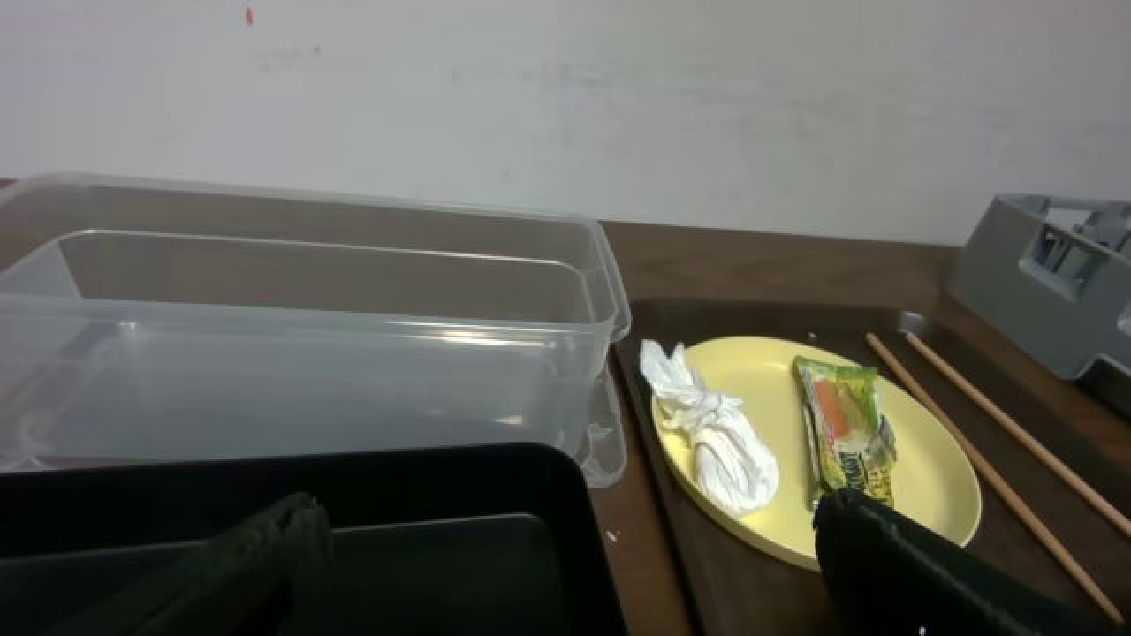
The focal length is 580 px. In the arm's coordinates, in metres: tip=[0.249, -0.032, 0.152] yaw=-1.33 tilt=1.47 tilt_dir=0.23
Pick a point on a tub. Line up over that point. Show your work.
Tub: pixel (320, 336)
Where the gripper would land: below the image
Gap right in the image ≈ -0.097 m
Gap up in the image ≈ 0.138 m
Image right, in the arm's axes = (cos(yaw), sin(yaw)) = (cos(-1.33), sin(-1.33)) = (0.238, -0.971)
Image up, in the arm's axes = (-sin(yaw), cos(yaw)) = (0.971, 0.238)
Move = gap right * image right + gap up * image up = -0.097 * (0.238, -0.971) + 0.138 * (0.971, 0.238) = (0.111, 0.127) m
Target = tip + move = (0.249, -0.032) + (0.111, 0.127) = (0.360, 0.095) m
Distance to move = sqrt(0.111^2 + 0.127^2) = 0.169 m
Lined up before the move (within 0.02 m)? 0.169 >= 0.02, so no
